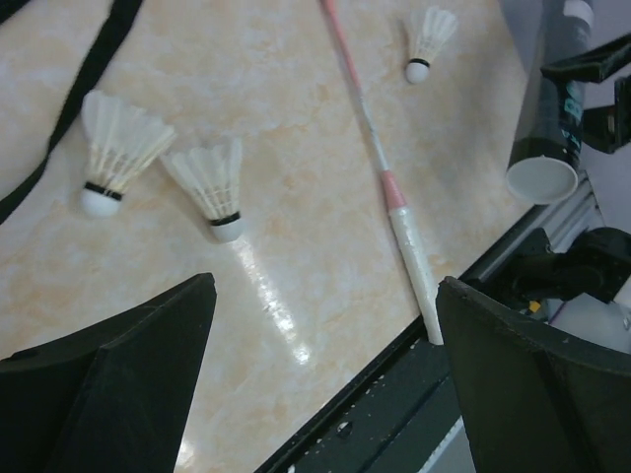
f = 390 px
Question: depth of point <201, 375>
Answer: 317 millimetres

Question: In this image, which is closer: point <82, 440> or point <118, 169>?
Answer: Point <82, 440>

Question: How far away from the viewer does point <90, 30> sit?
Answer: 300 millimetres

Question: Can you tell how far point <61, 407> is from the camera?
Answer: 66 millimetres

Question: distance from camera to point <39, 405>?
Answer: 61 millimetres

Question: At what distance from the camera does point <27, 203> appear?
Answer: 267 millimetres

